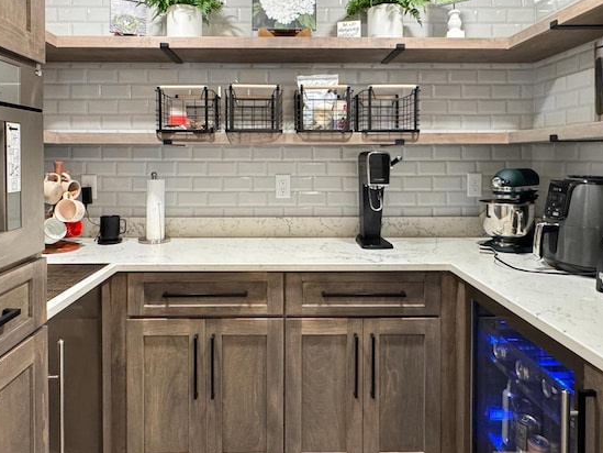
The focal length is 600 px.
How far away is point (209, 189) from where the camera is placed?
2957 millimetres

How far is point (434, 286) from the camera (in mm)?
2308

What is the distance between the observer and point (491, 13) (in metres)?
2.93

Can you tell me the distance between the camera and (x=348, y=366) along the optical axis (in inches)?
90.8

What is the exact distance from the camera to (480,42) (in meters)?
2.62

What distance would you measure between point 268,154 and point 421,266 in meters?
1.04

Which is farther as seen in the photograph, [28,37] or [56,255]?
[56,255]

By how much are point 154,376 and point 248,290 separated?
48 cm

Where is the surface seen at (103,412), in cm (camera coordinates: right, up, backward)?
(-72, -68, -222)

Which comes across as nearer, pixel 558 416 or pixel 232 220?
pixel 558 416

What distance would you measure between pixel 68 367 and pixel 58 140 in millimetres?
1179

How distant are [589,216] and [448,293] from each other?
1.94 ft

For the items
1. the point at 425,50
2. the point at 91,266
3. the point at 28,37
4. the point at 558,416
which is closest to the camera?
the point at 28,37

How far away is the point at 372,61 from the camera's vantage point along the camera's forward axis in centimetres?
284

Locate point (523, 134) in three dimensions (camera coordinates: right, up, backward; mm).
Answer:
(928, 384, -2519)

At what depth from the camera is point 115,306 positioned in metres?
2.26

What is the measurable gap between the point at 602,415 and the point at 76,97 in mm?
2576

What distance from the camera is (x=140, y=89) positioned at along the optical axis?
2.90m

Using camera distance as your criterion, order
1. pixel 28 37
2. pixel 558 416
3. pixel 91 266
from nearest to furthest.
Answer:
pixel 28 37, pixel 558 416, pixel 91 266

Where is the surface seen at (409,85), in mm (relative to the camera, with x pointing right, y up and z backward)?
(489, 642, -2735)

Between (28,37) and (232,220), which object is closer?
(28,37)

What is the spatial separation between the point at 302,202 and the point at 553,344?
65.6 inches

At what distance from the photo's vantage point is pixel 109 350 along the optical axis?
2256 mm
